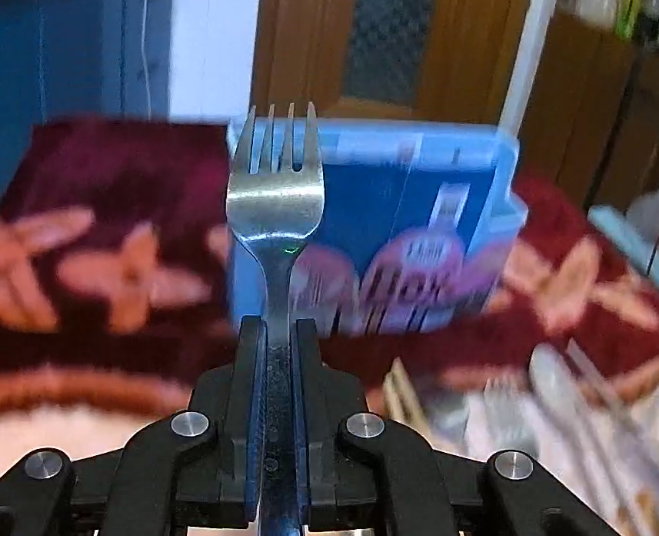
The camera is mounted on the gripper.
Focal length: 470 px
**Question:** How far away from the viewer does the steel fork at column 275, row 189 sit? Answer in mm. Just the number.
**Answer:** 121

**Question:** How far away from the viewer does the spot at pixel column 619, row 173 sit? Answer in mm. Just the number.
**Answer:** 763

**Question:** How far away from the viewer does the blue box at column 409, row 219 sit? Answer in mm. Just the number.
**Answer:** 249

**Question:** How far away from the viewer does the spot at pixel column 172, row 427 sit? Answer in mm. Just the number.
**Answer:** 74

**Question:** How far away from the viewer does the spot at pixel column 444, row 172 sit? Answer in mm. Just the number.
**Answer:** 238

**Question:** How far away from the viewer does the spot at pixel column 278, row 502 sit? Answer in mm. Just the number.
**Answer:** 90

